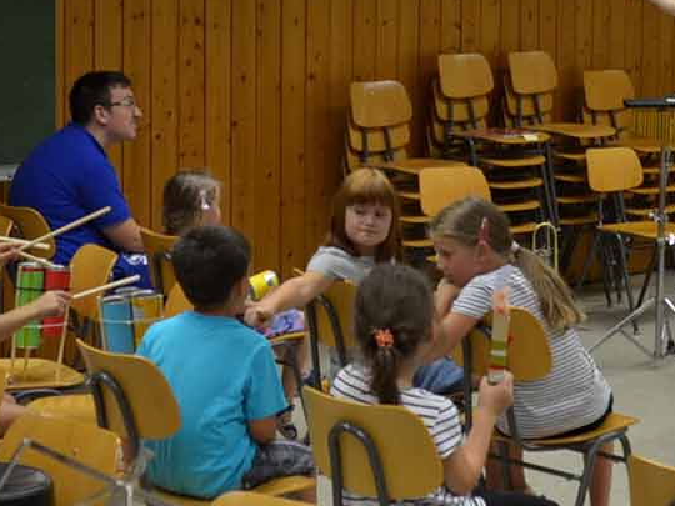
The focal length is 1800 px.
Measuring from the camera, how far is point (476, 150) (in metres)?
8.98

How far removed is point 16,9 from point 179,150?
1051 mm

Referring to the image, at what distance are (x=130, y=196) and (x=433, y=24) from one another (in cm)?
204

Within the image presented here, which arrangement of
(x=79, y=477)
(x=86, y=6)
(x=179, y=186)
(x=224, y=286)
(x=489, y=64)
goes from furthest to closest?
1. (x=489, y=64)
2. (x=86, y=6)
3. (x=179, y=186)
4. (x=224, y=286)
5. (x=79, y=477)

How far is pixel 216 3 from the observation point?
8.14 metres

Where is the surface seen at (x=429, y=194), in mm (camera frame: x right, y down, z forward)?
(404, -258, 7951)

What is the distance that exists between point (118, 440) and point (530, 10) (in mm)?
6712

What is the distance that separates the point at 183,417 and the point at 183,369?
11cm

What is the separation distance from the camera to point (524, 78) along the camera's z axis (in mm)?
9345

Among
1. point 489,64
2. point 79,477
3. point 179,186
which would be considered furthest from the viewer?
point 489,64

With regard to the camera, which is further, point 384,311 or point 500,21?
point 500,21

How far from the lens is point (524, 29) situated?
9.61 m

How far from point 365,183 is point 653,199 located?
4.63 metres

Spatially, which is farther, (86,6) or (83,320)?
(86,6)

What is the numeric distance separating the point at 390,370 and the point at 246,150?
4703 mm

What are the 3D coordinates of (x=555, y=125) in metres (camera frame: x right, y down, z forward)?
(1.13, -0.66, 9.39)

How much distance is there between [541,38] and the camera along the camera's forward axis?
9697 millimetres

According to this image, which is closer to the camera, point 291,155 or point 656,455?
point 656,455

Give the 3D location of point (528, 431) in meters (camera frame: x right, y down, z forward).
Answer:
(0.50, 0.47, 4.74)

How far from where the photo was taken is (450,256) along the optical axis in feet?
15.8

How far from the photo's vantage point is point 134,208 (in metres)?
8.02

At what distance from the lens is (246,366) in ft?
13.4

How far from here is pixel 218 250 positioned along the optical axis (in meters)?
4.10
